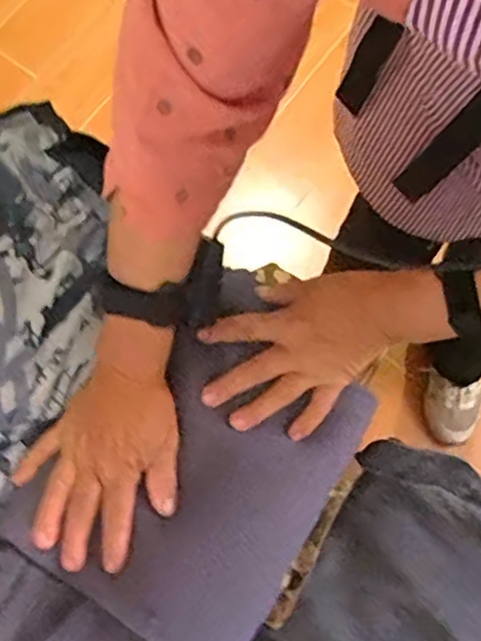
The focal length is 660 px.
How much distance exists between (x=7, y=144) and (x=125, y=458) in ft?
0.913

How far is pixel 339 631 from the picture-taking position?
53.1 centimetres

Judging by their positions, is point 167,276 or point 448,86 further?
point 448,86

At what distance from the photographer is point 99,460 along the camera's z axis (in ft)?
1.616

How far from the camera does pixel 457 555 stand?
1.843 ft

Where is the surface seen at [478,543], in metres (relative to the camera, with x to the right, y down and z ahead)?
(0.197, 0.189, 0.568)

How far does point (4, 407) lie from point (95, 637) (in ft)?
0.610

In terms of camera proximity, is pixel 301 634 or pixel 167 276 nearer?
pixel 167 276

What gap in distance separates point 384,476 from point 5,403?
1.087 ft

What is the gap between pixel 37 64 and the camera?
135.1 cm

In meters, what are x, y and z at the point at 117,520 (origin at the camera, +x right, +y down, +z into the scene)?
(-0.095, 0.153, 0.489)

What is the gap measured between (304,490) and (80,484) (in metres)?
0.177

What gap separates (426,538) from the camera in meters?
0.566

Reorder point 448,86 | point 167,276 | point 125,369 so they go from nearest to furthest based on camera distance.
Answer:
point 167,276 → point 125,369 → point 448,86

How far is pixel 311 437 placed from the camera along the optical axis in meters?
0.541

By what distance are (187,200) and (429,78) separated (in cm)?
26.7

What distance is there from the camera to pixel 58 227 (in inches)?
21.21

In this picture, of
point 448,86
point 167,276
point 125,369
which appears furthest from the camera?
point 448,86

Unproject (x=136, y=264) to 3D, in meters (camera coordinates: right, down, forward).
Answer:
(-0.072, -0.037, 0.446)

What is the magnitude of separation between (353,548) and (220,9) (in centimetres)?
43.1

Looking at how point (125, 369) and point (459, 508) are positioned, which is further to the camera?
point (459, 508)

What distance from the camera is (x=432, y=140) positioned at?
0.612m

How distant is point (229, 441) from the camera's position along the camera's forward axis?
0.533m
